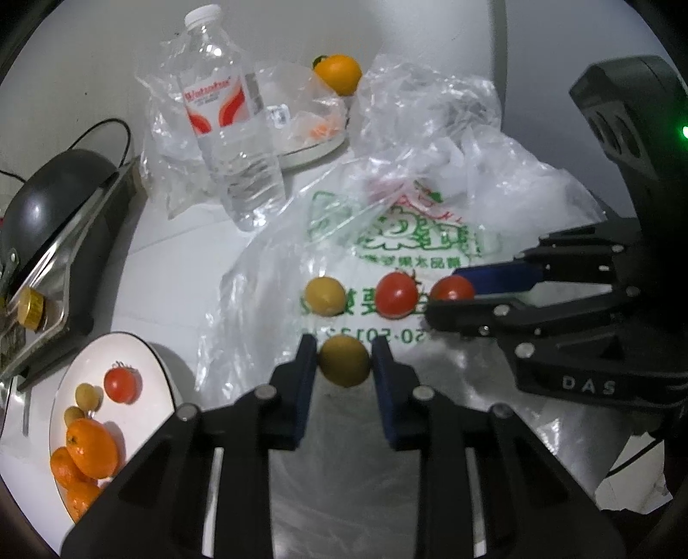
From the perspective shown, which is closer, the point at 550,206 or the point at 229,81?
the point at 229,81

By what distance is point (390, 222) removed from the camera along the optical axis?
22.3 centimetres

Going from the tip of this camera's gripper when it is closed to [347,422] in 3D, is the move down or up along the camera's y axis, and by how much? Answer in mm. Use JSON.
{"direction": "down", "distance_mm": 42}

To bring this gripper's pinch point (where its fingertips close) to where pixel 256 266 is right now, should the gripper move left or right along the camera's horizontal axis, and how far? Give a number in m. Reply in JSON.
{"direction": "left", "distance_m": 0.052}

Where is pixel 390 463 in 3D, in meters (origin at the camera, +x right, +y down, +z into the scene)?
(0.024, 0.093, 0.107)

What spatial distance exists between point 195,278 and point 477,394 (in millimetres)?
242

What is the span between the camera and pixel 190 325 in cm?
18.3

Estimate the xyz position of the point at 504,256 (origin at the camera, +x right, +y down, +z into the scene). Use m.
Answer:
(0.133, -0.018, 0.186)

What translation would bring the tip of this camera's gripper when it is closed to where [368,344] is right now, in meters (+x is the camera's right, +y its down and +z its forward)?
(0.017, 0.006, 0.027)

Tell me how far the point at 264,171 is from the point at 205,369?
172mm

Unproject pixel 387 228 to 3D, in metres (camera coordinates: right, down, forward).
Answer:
(0.039, -0.043, 0.222)

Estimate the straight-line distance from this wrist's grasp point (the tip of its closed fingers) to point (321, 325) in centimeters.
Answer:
4.1

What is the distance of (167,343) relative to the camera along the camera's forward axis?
17.3 centimetres

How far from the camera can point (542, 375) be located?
0.201 ft

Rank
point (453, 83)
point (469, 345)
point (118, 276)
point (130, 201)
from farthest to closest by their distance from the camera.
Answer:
point (130, 201), point (118, 276), point (453, 83), point (469, 345)

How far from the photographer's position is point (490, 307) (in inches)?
4.11

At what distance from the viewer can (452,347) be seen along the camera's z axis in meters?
0.15

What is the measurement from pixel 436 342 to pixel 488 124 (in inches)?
8.26

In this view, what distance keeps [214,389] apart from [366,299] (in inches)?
4.61

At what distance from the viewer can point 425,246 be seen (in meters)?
0.21

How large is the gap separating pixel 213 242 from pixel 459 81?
286 mm

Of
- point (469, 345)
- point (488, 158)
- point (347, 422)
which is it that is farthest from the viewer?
point (488, 158)

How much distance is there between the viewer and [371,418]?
0.13 metres

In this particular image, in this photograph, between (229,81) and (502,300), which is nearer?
(502,300)

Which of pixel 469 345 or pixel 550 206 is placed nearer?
pixel 469 345

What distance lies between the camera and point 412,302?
0.16m

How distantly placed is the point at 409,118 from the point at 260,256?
0.17m
